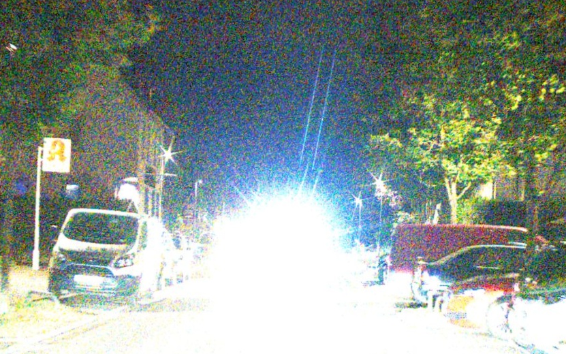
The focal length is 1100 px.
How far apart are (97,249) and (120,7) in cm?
791

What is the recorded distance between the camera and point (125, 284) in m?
23.4

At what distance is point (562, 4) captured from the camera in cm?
1792

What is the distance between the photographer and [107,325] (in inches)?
717

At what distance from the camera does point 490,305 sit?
16.9m

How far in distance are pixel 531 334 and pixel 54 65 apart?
354 inches

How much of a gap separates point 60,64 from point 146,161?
4111 cm

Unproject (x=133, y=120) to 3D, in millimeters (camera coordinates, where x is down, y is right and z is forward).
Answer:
(-2702, -7565, 56299)

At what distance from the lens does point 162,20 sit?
18604mm

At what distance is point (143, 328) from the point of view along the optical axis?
59.1 feet

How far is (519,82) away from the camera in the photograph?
2071cm

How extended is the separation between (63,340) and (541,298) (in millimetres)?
7062

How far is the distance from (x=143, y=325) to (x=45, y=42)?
479 centimetres

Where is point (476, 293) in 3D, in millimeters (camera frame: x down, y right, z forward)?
(1754, 3055, 17161)

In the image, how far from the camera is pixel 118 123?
56.3m

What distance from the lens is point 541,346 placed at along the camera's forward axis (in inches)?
461

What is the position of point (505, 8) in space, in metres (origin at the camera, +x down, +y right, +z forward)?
(-2.92, 4.05, 20.08)

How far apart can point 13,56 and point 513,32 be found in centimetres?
885
